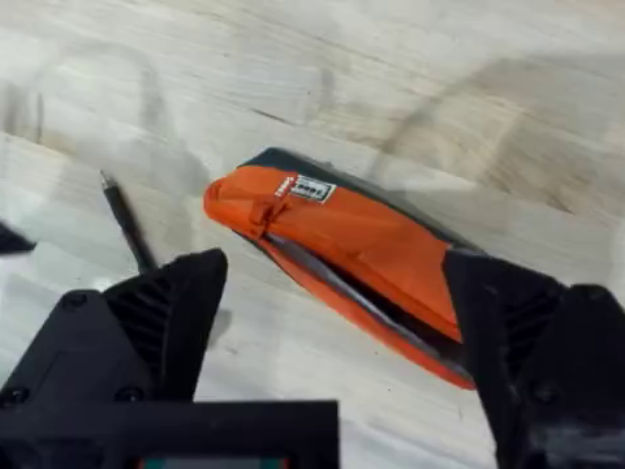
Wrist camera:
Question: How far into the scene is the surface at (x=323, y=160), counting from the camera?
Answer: About 0.371 m.

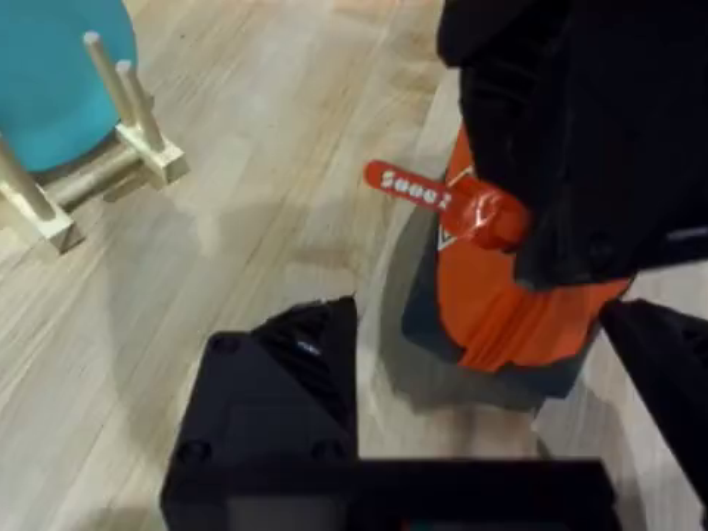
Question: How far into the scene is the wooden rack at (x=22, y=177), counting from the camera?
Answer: About 0.246 m.

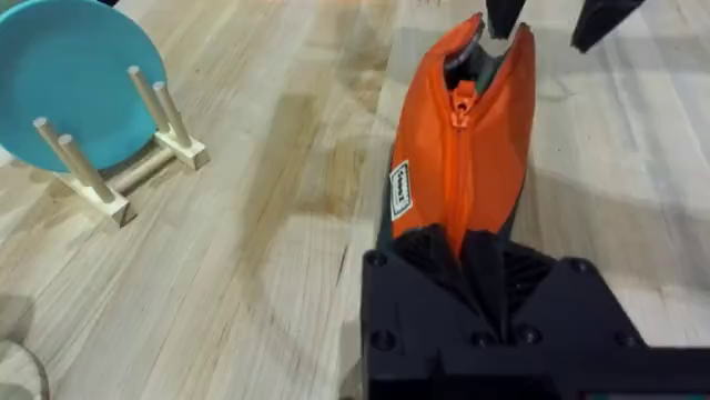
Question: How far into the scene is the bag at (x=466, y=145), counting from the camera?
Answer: About 0.219 m.

